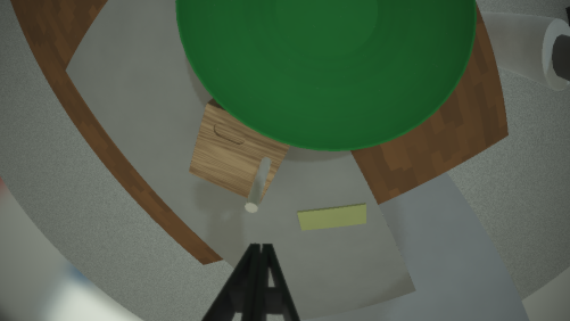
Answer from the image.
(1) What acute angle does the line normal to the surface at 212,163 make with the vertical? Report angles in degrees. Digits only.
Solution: 0
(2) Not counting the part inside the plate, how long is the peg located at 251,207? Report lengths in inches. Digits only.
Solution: 2.6
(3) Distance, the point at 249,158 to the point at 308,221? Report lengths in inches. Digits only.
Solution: 4.9
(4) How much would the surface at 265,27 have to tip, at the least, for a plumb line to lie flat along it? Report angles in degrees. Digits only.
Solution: 57
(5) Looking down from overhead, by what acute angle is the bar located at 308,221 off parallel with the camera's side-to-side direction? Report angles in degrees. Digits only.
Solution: 12
